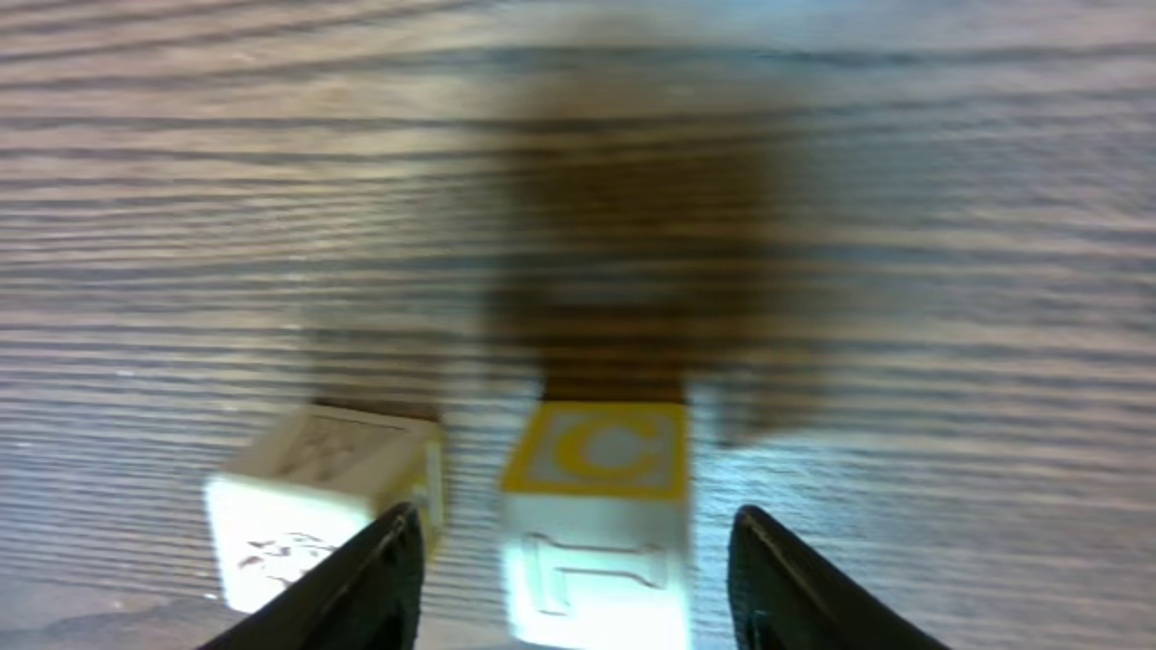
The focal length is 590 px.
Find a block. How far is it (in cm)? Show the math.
Pixel: (596, 481)
Endpoints: (503, 526), (689, 526)
Size in the image = 689 − 503 = 186 px
Actual size ≈ 2.8 cm
Distance from the camera = focal length × actual size ÷ size in the image = 590 × 2.8 ÷ 186 = 8.9 cm
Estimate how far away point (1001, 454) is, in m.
0.103
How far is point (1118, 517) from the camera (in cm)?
10.3
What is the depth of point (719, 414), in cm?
11.0
